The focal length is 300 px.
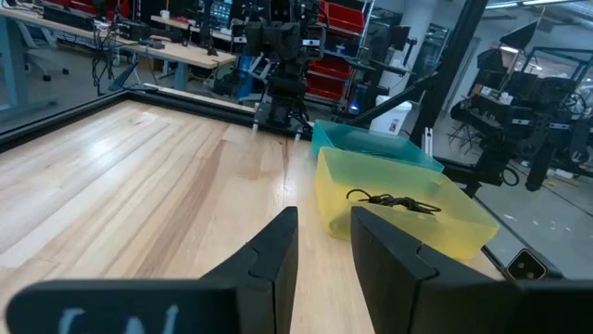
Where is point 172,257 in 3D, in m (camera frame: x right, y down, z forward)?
(-0.133, 0.093, 0.316)

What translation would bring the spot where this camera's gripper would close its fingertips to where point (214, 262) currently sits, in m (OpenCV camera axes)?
(-0.102, 0.081, 0.215)

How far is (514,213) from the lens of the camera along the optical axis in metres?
3.00

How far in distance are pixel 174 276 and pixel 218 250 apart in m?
0.06

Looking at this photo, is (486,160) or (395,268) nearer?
(395,268)

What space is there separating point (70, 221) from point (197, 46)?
2.52 metres

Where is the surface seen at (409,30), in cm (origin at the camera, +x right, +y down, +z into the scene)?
(135.5, -171.9, 367.1)

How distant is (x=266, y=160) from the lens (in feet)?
1.97

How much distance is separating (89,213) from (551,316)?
0.41 m

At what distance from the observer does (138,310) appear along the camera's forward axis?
0.03 meters

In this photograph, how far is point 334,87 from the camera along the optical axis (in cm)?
385.6

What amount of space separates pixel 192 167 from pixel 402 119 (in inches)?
23.09

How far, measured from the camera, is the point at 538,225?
288.4 cm

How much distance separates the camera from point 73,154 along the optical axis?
44.5 centimetres

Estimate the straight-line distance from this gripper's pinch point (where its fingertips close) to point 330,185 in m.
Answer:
0.35

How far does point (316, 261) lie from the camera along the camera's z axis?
1.200 ft

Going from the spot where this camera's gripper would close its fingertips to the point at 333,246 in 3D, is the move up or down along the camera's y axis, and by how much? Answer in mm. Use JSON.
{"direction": "down", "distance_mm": 83}

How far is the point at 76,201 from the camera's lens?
1.167 ft

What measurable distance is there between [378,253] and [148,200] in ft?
1.25

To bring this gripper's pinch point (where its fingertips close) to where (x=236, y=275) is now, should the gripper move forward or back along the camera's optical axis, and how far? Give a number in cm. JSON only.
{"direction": "back", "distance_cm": 4.9}

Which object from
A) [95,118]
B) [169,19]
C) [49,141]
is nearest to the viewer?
[49,141]

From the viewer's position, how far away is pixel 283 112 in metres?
0.75

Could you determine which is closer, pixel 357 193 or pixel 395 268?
pixel 395 268

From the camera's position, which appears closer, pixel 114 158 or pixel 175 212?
pixel 175 212

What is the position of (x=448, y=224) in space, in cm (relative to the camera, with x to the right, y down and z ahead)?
(20.8, 7.7, 41.5)

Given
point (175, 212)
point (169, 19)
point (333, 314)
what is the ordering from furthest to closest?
point (169, 19), point (175, 212), point (333, 314)

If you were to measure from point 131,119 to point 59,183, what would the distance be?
271 mm
